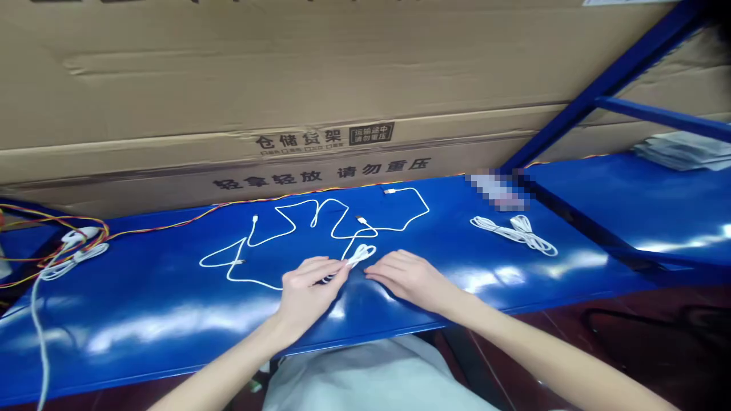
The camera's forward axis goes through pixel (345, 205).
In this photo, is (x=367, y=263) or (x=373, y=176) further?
(x=373, y=176)

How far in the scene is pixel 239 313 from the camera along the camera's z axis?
11.76 inches

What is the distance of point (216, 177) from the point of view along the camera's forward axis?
38.3cm

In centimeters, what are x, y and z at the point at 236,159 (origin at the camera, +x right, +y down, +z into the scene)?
(-19.9, -11.1, 33.2)

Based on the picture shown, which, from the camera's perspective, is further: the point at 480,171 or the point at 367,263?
the point at 480,171

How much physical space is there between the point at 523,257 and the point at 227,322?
1.964ft

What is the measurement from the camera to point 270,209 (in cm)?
44.7

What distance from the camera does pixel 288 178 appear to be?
415mm

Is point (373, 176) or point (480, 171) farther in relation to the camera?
point (480, 171)

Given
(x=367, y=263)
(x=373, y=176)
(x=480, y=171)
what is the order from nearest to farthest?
1. (x=367, y=263)
2. (x=373, y=176)
3. (x=480, y=171)

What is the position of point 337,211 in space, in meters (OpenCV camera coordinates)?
(-0.016, 0.022, 0.425)

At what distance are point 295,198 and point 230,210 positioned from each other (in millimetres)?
164

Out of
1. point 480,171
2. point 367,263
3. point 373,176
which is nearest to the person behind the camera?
point 367,263

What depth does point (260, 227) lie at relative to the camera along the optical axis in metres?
0.41

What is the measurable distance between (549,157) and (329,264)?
71.5 cm

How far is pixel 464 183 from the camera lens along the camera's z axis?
50.4cm

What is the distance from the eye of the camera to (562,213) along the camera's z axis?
411 mm

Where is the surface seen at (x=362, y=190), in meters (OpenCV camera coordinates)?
(0.047, -0.051, 0.483)

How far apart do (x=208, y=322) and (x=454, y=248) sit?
0.49 meters

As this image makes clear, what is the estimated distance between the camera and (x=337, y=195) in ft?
1.55

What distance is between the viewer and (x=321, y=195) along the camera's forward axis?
0.48 m

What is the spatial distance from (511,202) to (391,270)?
1.271 ft

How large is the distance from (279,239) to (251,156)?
0.23 metres
